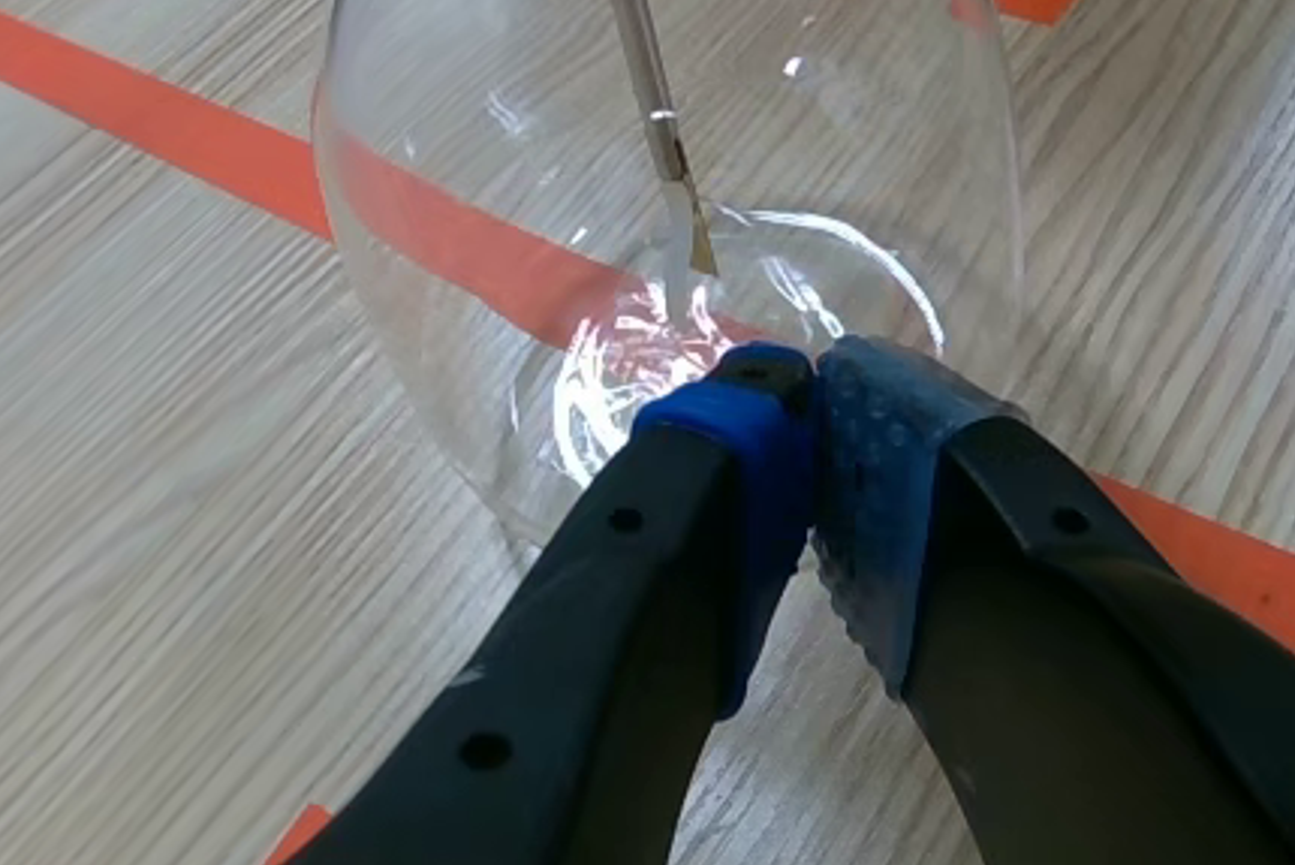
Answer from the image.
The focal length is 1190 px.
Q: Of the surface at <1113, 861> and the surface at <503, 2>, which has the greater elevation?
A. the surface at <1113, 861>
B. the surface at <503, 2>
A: B
